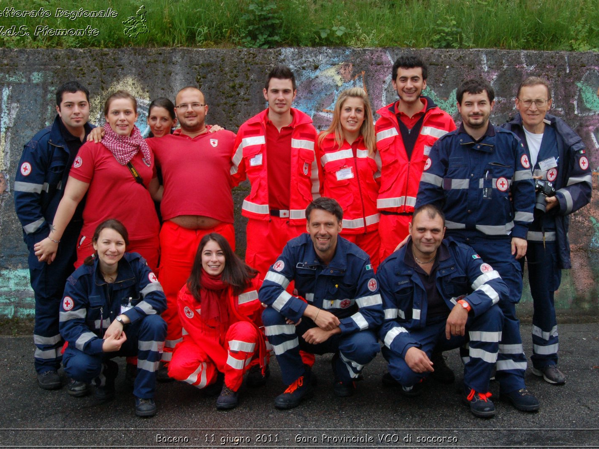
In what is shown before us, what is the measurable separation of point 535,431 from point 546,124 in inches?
93.1

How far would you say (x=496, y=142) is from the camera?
12.9 ft

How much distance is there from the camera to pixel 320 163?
460 cm

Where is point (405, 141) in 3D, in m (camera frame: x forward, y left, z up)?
(4.44, -0.87, 0.68)

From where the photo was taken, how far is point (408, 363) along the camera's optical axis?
3.56 meters

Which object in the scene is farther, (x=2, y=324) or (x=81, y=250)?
(x=2, y=324)

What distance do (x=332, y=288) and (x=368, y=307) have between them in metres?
0.29

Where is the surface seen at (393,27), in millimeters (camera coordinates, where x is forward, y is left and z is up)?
(6243, -1075, 2262)

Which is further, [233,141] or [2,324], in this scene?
[2,324]

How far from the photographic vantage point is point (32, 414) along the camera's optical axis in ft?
12.5

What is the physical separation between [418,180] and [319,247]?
1071 mm

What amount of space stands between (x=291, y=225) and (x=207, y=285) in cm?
91

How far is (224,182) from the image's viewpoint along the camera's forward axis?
4.52 m

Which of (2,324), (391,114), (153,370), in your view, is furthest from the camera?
(2,324)

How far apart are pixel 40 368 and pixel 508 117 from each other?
5132mm

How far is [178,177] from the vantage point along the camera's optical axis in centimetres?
440

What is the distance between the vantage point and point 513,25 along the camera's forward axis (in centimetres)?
618

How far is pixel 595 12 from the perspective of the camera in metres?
6.47

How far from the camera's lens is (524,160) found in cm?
395

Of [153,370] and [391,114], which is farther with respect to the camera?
[391,114]

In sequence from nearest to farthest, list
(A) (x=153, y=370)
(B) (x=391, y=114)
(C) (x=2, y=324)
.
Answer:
(A) (x=153, y=370), (B) (x=391, y=114), (C) (x=2, y=324)

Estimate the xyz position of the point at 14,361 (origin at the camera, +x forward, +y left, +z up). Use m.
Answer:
(4.81, 2.50, -1.20)

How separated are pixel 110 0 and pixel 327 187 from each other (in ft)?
12.4
